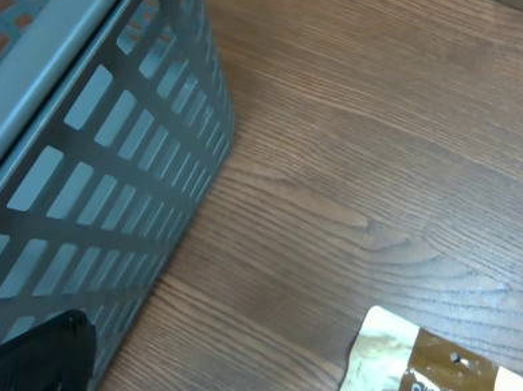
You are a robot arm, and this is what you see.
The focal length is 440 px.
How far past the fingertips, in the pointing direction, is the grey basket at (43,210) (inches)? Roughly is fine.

4 inches

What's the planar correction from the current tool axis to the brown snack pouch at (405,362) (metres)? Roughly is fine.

0.07 metres right; 0.21 metres down

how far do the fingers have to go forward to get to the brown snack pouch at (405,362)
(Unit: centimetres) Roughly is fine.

18 centimetres

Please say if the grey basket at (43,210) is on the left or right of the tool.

left

